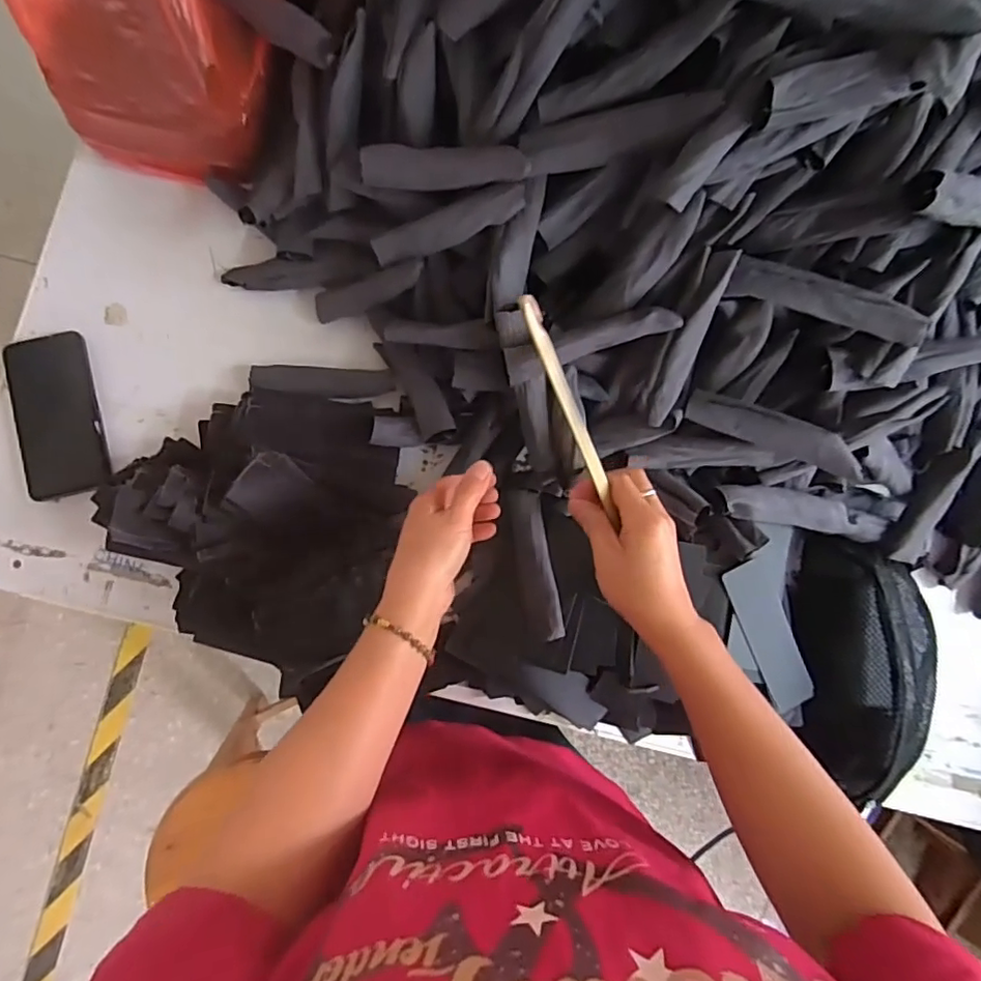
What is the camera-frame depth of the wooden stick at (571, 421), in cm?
42.0
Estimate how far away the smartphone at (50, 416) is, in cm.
59.3
